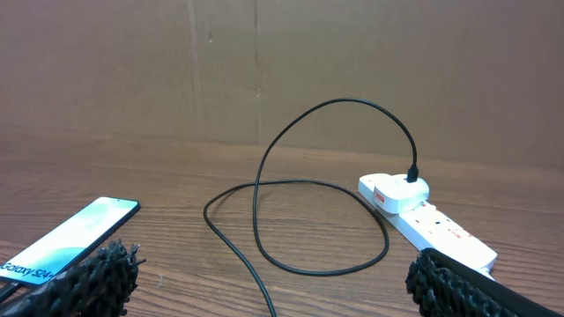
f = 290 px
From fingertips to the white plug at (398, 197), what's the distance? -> Around 0.316 metres, I'd say.
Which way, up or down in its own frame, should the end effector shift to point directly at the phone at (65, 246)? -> For pointing at the phone at (65, 246), the required vertical shift in gripper coordinates is down.
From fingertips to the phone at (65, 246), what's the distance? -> Around 0.374 metres, I'd say.
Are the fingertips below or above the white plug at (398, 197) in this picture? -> In the picture, the fingertips are below the white plug at (398, 197).
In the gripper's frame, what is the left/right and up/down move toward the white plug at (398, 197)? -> Move the gripper 0.153 metres right and 0.130 metres down.
